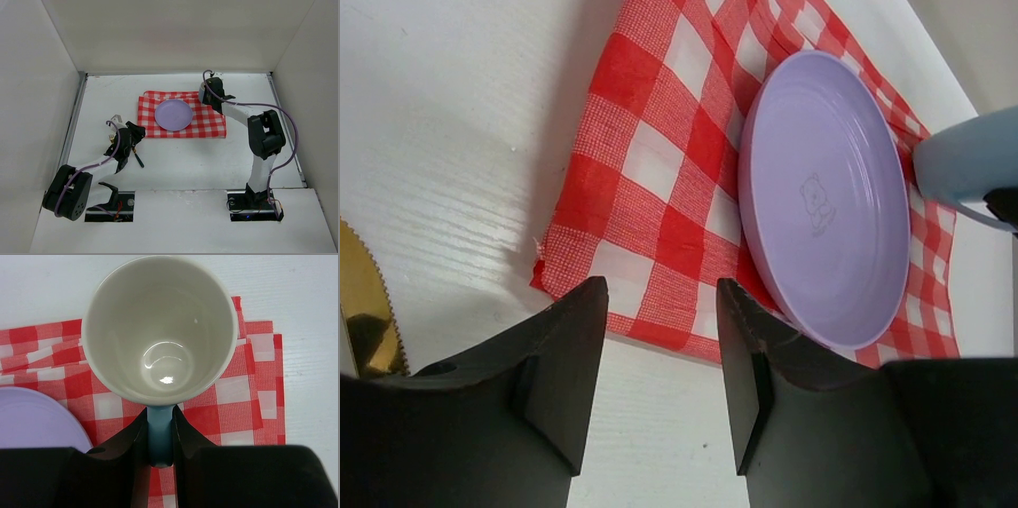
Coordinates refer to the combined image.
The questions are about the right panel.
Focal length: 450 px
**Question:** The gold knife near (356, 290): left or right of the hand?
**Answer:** left

